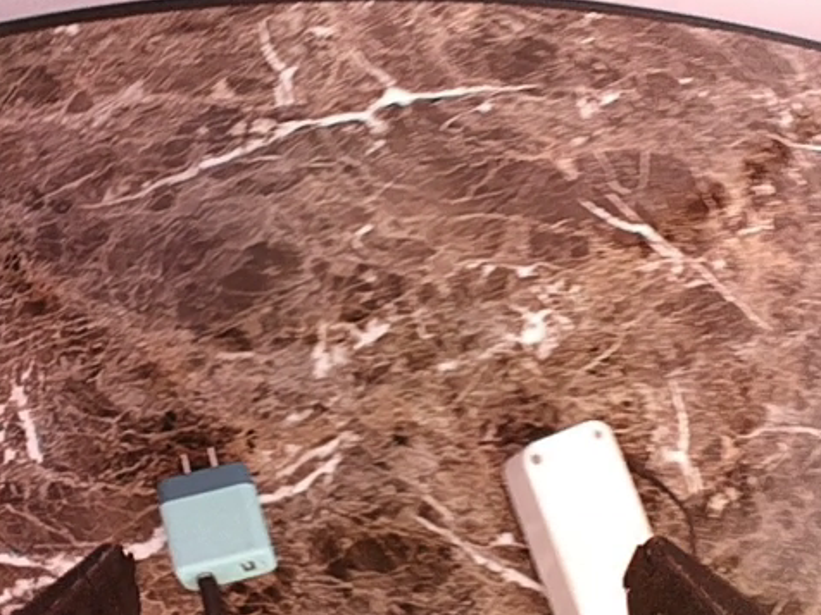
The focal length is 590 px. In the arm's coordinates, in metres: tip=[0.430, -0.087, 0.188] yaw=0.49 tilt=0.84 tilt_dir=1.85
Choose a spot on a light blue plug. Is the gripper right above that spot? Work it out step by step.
Light blue plug: pixel (216, 528)
Spot straight below the gripper: (302, 536)
Gap right in the image ≈ -0.038 m
Gap up in the image ≈ 0.003 m
Image right, in the arm's axes = (cos(yaw), sin(yaw)) = (cos(0.49), sin(0.49)) = (0.882, 0.471)
Image up, in the arm's axes = (-sin(yaw), cos(yaw)) = (-0.471, 0.882)
Move = gap right × image right + gap up × image up = -0.038 × (0.882, 0.471) + 0.003 × (-0.471, 0.882) = (-0.035, -0.015) m
Goal = tip + move = (0.430, -0.087) + (-0.035, -0.015) = (0.395, -0.102) m
Distance to move = √((-0.035)² + (-0.015)²) = 0.038 m
Lined up (within 0.02 m)? 0.038 ≥ 0.02, so no
